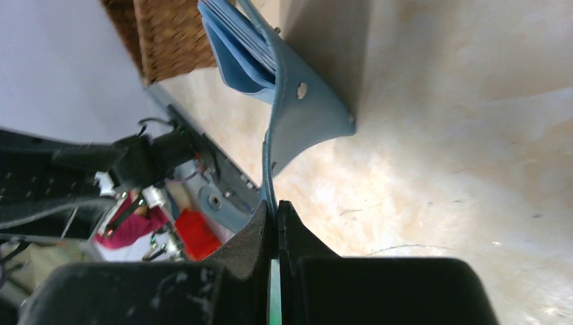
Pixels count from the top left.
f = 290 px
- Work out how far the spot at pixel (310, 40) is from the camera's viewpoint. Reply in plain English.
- I'd say 188 millimeters.
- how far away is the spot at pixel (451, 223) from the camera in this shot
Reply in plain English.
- I'd estimate 163 millimeters.
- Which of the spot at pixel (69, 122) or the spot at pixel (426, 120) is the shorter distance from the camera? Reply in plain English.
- the spot at pixel (426, 120)
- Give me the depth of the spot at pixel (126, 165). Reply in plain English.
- Close to 454 millimeters.
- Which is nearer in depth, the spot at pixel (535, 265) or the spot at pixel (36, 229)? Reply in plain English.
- The spot at pixel (535, 265).
